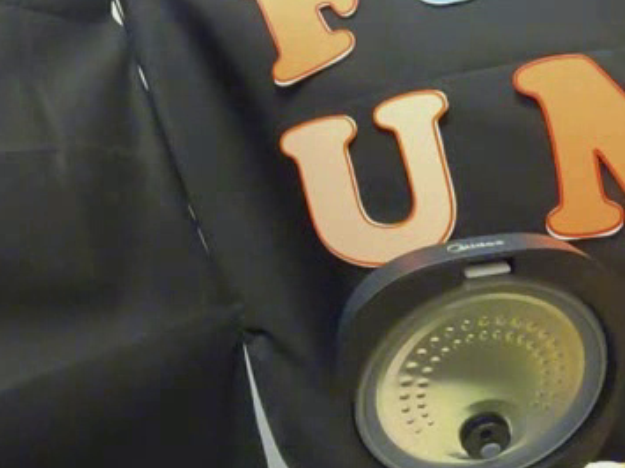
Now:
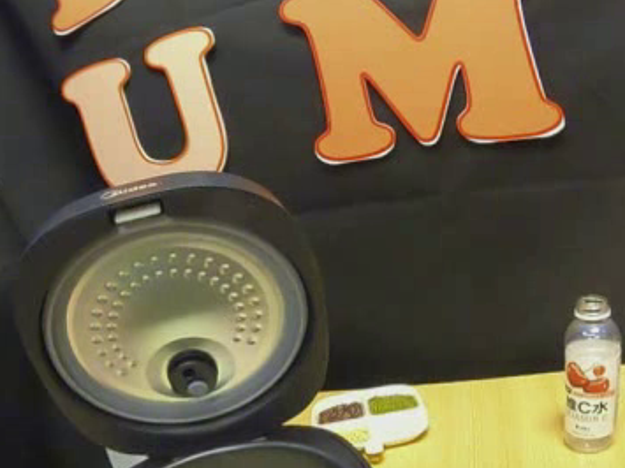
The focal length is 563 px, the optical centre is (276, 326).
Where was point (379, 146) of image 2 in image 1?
[609, 224]
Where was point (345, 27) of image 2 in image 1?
[578, 100]
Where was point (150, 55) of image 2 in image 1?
[379, 115]
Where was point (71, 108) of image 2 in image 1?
[288, 162]
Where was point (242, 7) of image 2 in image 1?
[472, 73]
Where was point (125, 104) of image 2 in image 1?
[350, 163]
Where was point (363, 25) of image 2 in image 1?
[594, 100]
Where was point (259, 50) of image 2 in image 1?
[491, 118]
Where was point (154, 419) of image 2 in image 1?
out of view
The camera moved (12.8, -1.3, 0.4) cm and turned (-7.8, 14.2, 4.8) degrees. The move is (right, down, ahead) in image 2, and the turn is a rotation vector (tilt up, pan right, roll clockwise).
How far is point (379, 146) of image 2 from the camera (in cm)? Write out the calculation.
In image 1: (609, 224)
Lens distortion: too large to triangulate
Estimated depth ≈ 73.7 cm
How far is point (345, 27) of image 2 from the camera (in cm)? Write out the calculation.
In image 1: (578, 100)
Lens distortion: too large to triangulate
Estimated depth ≈ 67.2 cm
